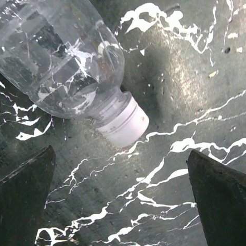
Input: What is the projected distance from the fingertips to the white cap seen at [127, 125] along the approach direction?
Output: 0.007 m
